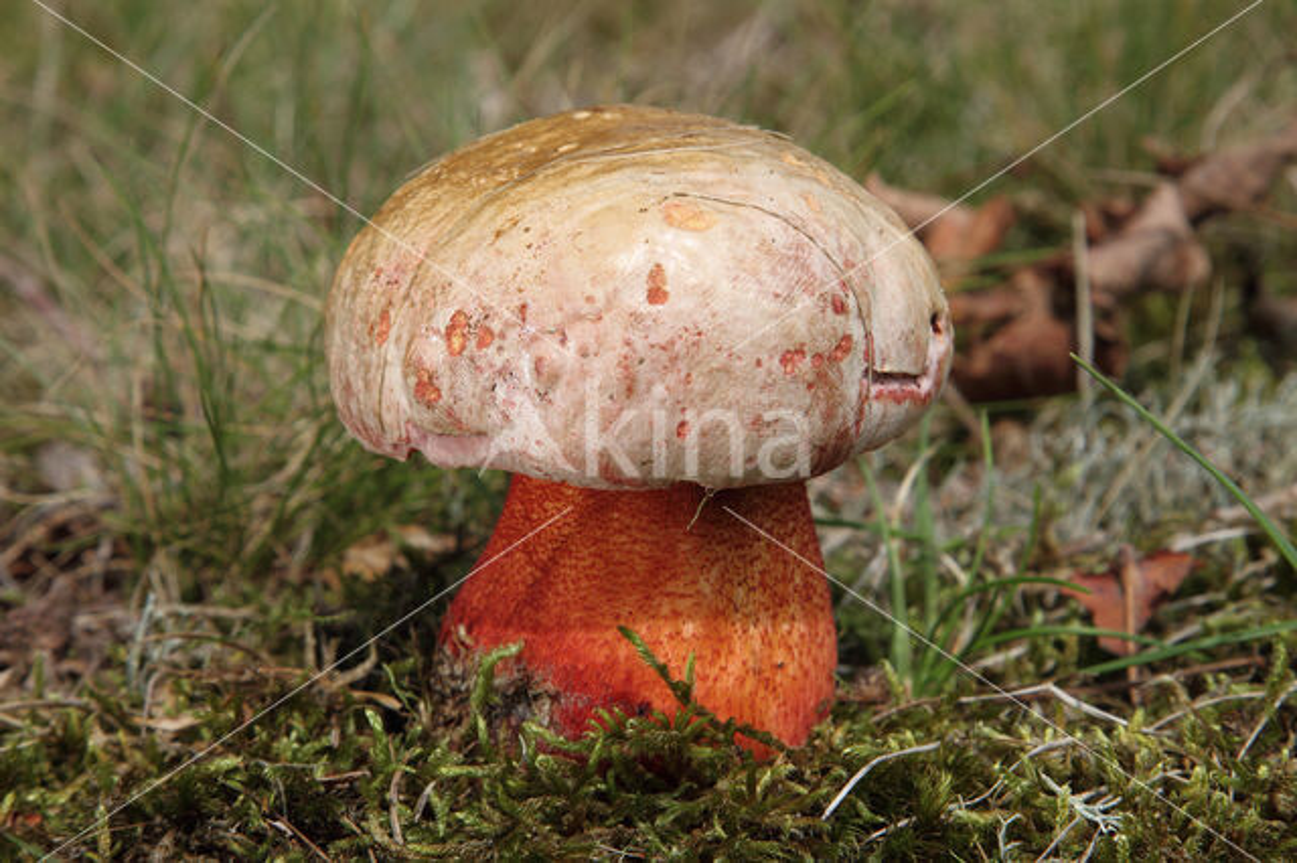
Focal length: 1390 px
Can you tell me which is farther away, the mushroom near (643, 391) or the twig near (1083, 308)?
twig
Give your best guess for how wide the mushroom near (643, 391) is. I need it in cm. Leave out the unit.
11.7
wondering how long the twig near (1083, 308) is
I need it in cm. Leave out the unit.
5.5
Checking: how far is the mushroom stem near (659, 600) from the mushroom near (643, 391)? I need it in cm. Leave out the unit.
5.1
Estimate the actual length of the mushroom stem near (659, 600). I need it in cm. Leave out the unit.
7.0
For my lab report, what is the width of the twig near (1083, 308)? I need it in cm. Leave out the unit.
0.4
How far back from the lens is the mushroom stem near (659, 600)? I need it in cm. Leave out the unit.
26.3
